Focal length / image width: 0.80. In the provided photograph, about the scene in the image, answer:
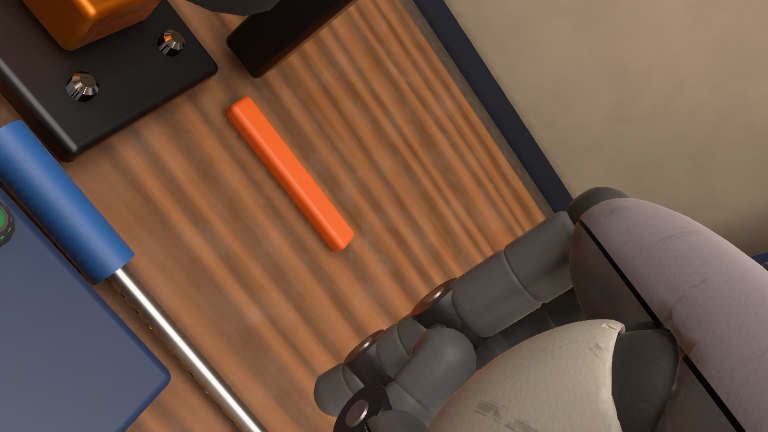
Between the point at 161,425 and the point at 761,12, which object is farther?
the point at 761,12

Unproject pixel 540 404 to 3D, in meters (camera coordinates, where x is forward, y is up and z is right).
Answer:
(0.076, -0.023, 0.019)

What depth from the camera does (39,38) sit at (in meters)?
0.464

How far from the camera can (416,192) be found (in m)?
0.781

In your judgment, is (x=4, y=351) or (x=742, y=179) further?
(x=742, y=179)

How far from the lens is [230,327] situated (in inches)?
20.80

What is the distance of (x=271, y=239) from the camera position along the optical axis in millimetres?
592

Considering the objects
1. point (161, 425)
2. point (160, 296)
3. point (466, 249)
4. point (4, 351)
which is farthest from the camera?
point (466, 249)

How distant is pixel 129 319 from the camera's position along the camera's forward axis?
46.9 centimetres

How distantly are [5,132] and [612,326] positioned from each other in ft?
1.441

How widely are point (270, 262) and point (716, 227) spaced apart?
2592mm

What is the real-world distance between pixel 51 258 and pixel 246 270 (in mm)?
195

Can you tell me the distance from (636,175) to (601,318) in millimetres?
2818

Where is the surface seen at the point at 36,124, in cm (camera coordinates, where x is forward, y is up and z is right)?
(45.1, 6.7, -25.3)

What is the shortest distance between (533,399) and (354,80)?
2.357 feet

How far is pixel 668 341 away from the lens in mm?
77

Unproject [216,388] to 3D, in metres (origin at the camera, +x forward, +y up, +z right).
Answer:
(0.480, -0.133, -0.130)

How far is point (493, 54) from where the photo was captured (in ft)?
8.766

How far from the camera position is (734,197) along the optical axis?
2.566 metres

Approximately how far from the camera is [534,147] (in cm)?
280.6

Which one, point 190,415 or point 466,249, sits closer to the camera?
point 190,415

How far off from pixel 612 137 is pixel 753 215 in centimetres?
65.3

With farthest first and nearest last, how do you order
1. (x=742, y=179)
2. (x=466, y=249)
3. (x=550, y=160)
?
(x=550, y=160) → (x=742, y=179) → (x=466, y=249)
